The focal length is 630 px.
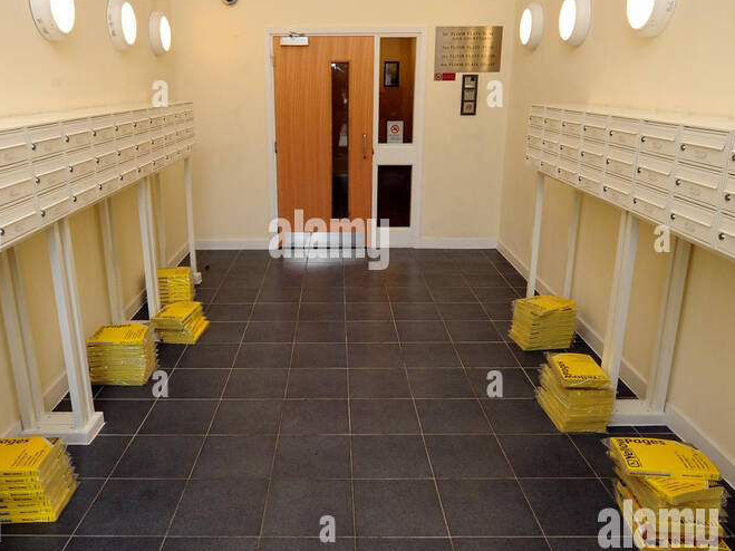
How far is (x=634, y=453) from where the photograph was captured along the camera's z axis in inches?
104

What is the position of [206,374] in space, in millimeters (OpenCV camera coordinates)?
(-985, 605, 3745)

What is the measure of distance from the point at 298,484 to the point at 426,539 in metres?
0.62

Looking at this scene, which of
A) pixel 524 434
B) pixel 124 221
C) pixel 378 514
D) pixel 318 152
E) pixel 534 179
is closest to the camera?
pixel 378 514

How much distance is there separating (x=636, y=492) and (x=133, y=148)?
3235 mm

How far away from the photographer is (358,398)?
11.4 feet

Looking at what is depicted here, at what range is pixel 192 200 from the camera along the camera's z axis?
6.00m

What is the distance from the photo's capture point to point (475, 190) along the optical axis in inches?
257

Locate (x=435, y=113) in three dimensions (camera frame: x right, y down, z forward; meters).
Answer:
(0.66, -1.61, 6.36)

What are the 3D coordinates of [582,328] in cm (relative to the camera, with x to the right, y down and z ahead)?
(145, 37, 436)

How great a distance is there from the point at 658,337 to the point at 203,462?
2349 mm

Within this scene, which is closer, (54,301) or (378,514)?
(378,514)

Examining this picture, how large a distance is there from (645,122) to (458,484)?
1.78 m

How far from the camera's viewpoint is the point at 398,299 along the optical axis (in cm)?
510

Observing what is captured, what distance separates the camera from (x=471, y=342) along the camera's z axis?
4.27 m

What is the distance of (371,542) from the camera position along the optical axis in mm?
2370

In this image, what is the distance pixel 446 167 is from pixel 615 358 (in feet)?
11.6

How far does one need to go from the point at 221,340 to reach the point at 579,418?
2342mm

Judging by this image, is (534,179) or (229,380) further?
(534,179)

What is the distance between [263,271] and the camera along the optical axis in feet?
19.2

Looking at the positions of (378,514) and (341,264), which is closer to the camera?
(378,514)

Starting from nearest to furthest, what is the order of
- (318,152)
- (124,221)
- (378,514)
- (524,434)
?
(378,514)
(524,434)
(124,221)
(318,152)

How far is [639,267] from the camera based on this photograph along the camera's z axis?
3628mm
